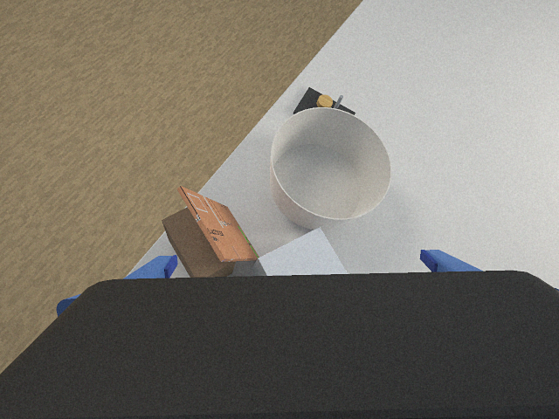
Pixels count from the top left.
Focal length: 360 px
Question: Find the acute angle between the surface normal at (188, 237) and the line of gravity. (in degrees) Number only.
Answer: 0

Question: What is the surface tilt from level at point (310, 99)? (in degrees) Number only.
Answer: 0

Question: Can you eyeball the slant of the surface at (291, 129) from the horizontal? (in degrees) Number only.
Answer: 82

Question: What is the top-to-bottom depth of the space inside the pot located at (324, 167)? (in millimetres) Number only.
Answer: 87

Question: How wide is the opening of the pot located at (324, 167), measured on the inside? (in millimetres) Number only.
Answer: 182

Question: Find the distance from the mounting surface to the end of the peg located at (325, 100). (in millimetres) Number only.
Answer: 11

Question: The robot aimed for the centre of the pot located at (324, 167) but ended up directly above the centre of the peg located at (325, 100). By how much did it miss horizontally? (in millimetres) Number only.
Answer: 163

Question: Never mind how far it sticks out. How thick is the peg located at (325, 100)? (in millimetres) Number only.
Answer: 27

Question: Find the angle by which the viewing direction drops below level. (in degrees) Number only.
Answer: 67

